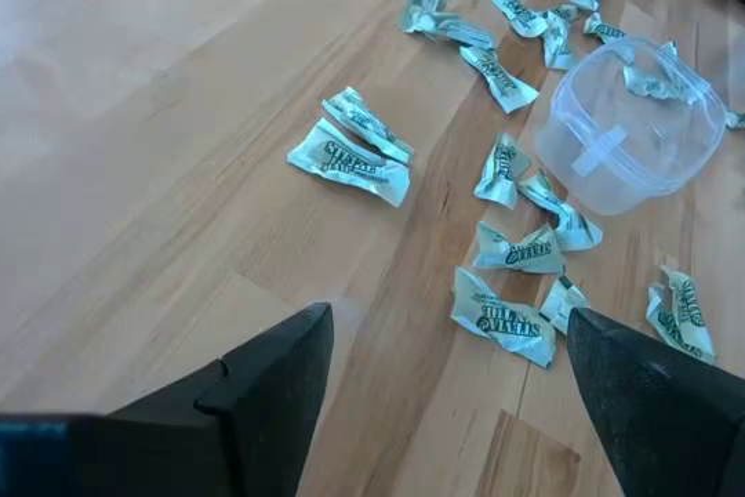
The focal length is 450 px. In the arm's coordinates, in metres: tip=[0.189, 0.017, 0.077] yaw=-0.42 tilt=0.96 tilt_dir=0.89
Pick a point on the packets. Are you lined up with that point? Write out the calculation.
Packets: at (504, 320)
Spot straight below the gripper: (366, 412)
Offset right in the picture ≈ 0.065 m
Offset up in the picture ≈ 0.048 m
Picture right, in the arm's axes = (cos(yaw), sin(yaw)) = (cos(-0.42), sin(-0.42)) = (0.913, -0.408)
Picture up, in the arm's axes = (-sin(yaw), cos(yaw)) = (0.408, 0.913)
Move = offset right × picture right + offset up × picture up = 0.065 × (0.913, -0.408) + 0.048 × (0.408, 0.913) = (0.079, 0.017) m
Target = tip + move = (0.189, 0.017) + (0.079, 0.017) = (0.268, 0.034) m
Distance to move = √(0.079² + 0.017²) = 0.081 m
Lined up (within 0.02 m)? 0.081 ≥ 0.02, so no
